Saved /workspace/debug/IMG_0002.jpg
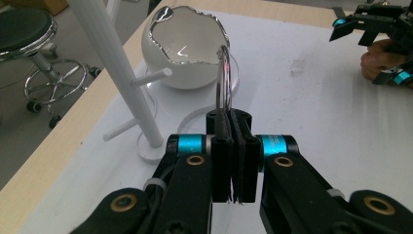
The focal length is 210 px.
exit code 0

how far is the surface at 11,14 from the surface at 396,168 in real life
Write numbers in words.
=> one hundred thirty-two centimetres
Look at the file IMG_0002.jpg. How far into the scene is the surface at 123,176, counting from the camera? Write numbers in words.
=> twenty-eight centimetres
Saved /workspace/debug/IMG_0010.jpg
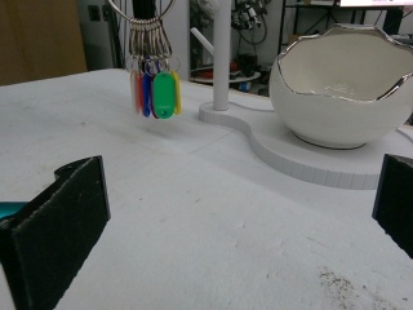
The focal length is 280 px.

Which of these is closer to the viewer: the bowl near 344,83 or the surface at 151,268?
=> the surface at 151,268
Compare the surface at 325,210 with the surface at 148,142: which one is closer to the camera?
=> the surface at 325,210
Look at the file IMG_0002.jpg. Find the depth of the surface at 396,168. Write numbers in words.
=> twenty-seven centimetres
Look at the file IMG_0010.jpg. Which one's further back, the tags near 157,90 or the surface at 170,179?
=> the tags near 157,90
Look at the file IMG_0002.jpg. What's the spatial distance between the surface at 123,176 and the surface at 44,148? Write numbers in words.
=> fifteen centimetres
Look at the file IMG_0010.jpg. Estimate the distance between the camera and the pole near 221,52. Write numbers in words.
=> thirty-three centimetres
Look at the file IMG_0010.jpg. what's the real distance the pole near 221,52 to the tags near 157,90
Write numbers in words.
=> ten centimetres
